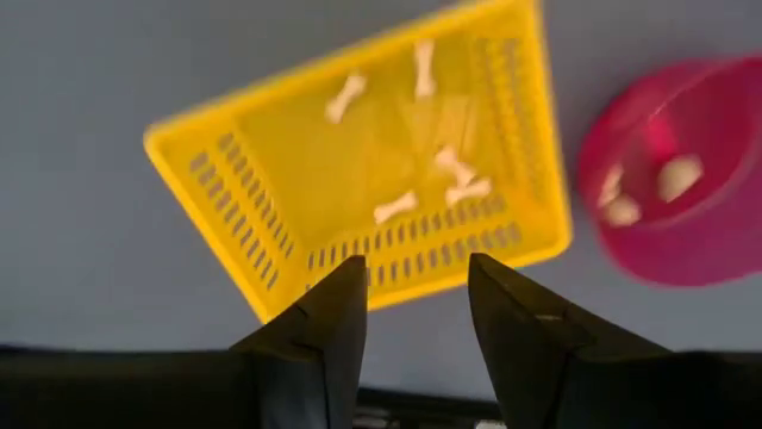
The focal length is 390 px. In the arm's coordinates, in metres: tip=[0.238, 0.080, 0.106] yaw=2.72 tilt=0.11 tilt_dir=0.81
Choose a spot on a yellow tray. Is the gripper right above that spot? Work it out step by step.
Yellow tray: pixel (214, 155)
Where the gripper would land: (410, 154)
Error right in the picture: about -0.092 m
Error up in the picture: about 0.008 m
Picture right, in the arm's axes = (cos(yaw), sin(yaw)) = (cos(2.72), sin(2.72)) = (-0.912, 0.409)
Picture up, in the arm's axes = (-sin(yaw), cos(yaw)) = (-0.409, -0.912)
Move = error right * picture right + error up * picture up = -0.092 * (-0.912, 0.409) + 0.008 * (-0.409, -0.912) = (0.081, -0.045) m
Goal = tip + move = (0.238, 0.080) + (0.081, -0.045) = (0.319, 0.035) m
Distance to move = sqrt(0.081^2 + (-0.045)^2) = 0.093 m
Lined up (within 0.02 m)? 0.093 >= 0.02, so no
